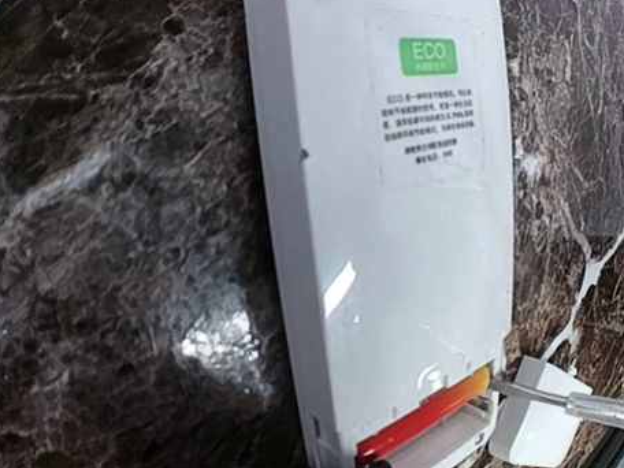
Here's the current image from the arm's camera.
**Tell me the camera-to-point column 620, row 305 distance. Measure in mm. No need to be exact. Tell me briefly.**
192 mm from the camera.

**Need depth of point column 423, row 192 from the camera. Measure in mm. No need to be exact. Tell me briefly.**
Looks like 83 mm.

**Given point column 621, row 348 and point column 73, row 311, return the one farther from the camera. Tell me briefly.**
Point column 621, row 348, it's more distant.

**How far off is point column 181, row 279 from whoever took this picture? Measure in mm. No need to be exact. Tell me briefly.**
I'd estimate 79 mm.

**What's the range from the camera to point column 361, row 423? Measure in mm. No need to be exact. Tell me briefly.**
84 mm.

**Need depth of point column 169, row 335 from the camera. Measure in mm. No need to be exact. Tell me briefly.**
Looks like 78 mm.

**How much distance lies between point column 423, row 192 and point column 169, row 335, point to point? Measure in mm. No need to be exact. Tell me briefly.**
Close to 52 mm.

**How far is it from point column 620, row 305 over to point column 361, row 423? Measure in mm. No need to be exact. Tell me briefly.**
They're about 176 mm apart.

